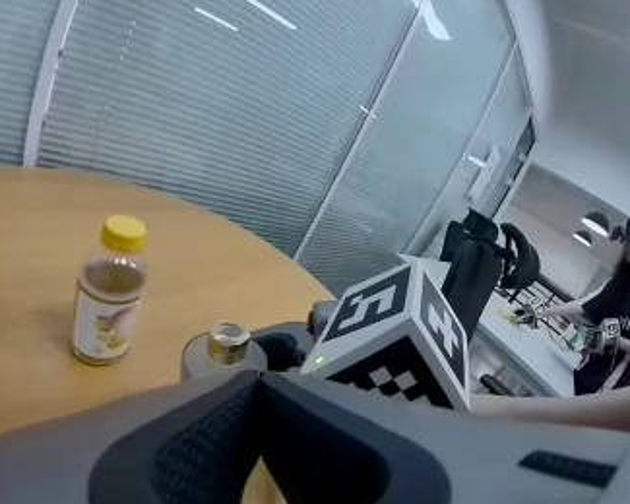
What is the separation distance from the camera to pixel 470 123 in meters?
1.791

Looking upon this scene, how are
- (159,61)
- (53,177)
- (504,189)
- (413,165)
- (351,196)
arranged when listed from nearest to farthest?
(53,177)
(159,61)
(351,196)
(413,165)
(504,189)

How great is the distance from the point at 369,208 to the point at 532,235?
3.783 metres

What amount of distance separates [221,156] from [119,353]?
75.3 centimetres

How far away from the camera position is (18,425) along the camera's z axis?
160 millimetres

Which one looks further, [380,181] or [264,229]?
[380,181]

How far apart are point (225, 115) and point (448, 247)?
2.047 metres

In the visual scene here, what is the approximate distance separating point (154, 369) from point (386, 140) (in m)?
1.352

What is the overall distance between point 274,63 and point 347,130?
0.451 m

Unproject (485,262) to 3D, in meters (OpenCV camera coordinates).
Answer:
(0.481, 0.033, 0.798)

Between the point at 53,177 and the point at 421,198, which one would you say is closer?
the point at 53,177

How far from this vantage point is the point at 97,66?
514mm

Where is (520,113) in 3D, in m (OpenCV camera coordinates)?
(1.931, -1.218, 2.347)

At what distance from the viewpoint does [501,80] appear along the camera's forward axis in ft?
5.884

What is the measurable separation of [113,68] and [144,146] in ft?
0.757

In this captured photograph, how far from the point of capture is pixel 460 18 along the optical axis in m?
1.209

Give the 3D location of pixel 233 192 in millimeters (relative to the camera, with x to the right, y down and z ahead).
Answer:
(-285, -210, 994)

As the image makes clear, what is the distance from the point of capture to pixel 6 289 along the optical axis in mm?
249

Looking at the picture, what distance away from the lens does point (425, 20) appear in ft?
3.540

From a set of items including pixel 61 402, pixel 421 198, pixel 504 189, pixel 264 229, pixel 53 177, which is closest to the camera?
pixel 61 402

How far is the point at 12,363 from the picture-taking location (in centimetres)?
19.6

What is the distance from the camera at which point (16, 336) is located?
0.219m

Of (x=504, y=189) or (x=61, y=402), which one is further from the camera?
(x=504, y=189)
